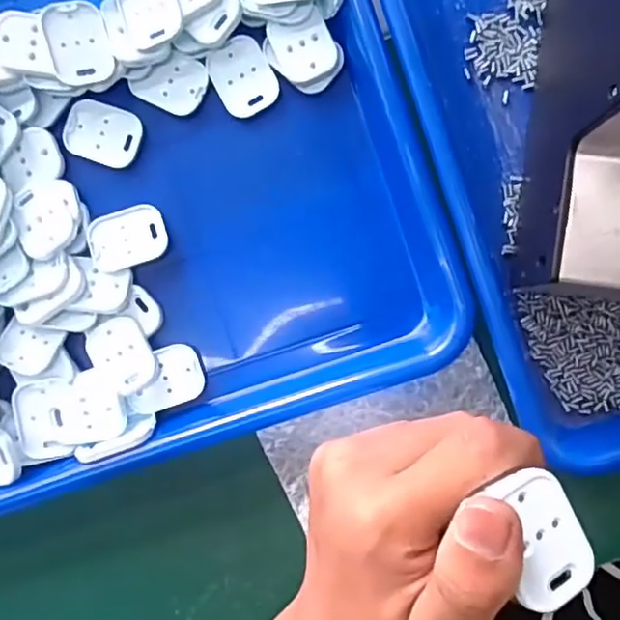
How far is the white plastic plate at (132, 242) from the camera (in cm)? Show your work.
Edges: (90, 250), (166, 226)
True size ≈ 4.2 cm
Size in pixels = √((166 - 90)² + (250 - 226)²) = 80 px
Focal length ≈ 650 px
Distance = focal length · true size / size in pixels = 650 · 4.2 / 80 = 34.1 cm
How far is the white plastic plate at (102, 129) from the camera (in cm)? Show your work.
Edges: (65, 120), (139, 146)
True size ≈ 4.1 cm
Size in pixels = √((139 - 65)² + (146 - 120)²) = 78 px
Distance = focal length · true size / size in pixels = 650 · 4.1 / 78 = 34.2 cm
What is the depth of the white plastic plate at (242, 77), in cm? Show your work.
Edges: (225, 43), (263, 110)
True size ≈ 4.0 cm
Size in pixels = √((263 - 225)² + (110 - 43)²) = 77 px
Distance = focal length · true size / size in pixels = 650 · 4.0 / 77 = 33.8 cm
